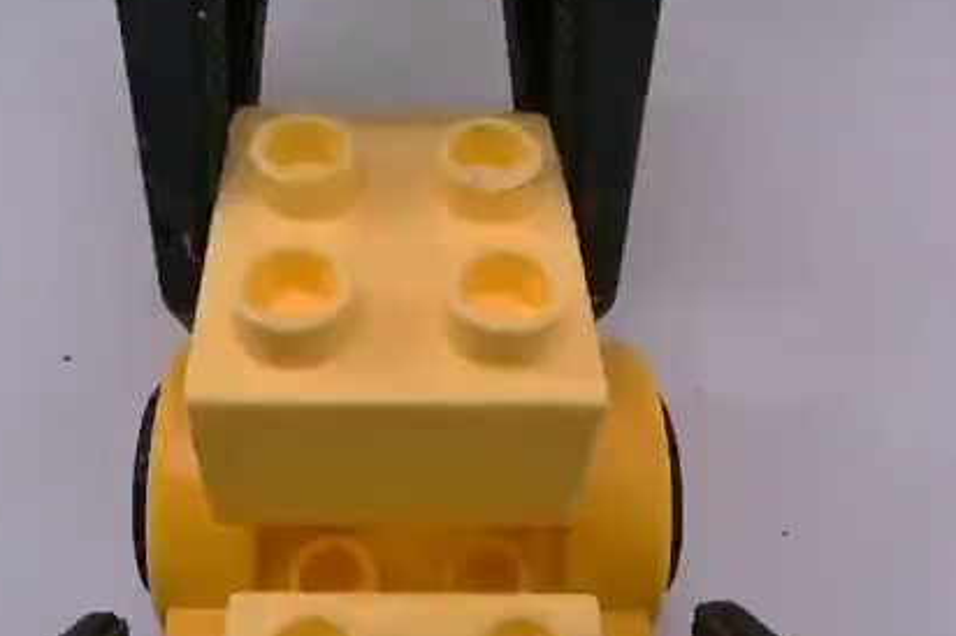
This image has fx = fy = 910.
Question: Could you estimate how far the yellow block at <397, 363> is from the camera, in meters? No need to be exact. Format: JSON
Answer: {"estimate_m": 0.07}

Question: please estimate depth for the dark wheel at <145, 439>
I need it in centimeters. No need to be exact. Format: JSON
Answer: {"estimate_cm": 10}

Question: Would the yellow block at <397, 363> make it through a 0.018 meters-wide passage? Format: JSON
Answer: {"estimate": false}

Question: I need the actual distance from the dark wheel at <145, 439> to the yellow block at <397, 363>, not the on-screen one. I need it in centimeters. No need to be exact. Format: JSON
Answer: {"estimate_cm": 4}

